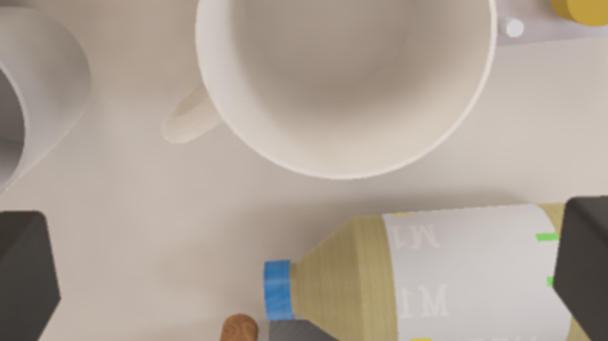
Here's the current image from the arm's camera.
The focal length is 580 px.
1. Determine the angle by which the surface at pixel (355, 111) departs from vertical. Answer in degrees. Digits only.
3
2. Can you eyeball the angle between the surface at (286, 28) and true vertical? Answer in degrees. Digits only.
90
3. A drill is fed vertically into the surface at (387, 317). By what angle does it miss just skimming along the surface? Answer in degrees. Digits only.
83
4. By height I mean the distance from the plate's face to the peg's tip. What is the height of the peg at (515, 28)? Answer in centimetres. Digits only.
0.9
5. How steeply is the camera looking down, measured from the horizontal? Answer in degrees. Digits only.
68
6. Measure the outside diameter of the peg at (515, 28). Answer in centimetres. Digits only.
0.8
